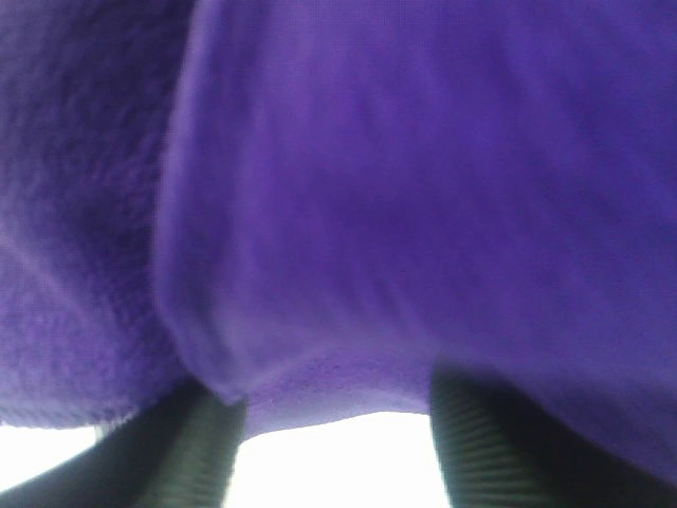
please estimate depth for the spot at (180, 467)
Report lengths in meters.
About 0.07m.
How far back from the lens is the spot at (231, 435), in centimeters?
About 10cm.
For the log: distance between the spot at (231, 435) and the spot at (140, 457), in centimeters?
About 3cm.
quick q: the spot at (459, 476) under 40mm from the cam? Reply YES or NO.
NO.
